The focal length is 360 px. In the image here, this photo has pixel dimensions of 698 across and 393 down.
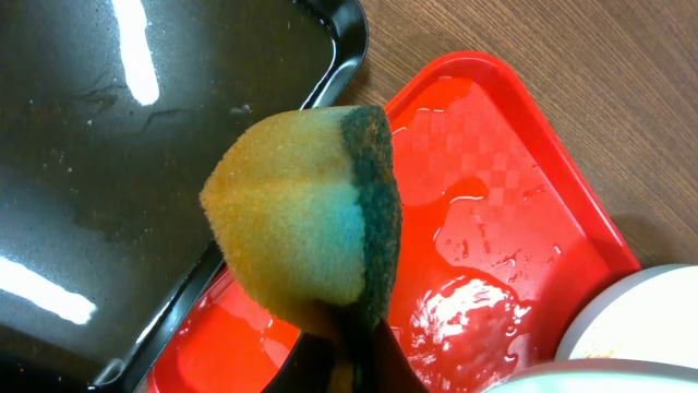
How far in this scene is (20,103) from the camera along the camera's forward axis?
0.576 ft

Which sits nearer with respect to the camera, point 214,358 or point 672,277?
point 214,358

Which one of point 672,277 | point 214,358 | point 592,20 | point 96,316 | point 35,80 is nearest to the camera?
point 35,80

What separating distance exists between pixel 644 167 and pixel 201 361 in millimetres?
367

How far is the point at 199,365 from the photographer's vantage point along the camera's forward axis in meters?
0.23

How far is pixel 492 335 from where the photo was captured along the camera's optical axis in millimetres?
278

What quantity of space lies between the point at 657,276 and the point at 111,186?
38.7 centimetres

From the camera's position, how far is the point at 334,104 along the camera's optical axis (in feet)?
0.70

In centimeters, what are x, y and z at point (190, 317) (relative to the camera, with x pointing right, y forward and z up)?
(-9.8, 21.7, -7.4)

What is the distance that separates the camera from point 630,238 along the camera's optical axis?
29.8 centimetres

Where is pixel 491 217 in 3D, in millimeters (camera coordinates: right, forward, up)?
(103, 257, -15)

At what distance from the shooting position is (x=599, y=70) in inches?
10.26

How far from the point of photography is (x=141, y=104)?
188 millimetres

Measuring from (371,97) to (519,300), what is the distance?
0.20 meters

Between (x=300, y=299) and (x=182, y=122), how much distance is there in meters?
0.16

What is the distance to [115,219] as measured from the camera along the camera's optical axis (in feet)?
0.64

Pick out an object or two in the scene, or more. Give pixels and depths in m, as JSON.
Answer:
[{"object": "sponge", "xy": [301, 206], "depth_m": 0.072}]

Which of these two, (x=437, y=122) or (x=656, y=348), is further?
(x=656, y=348)
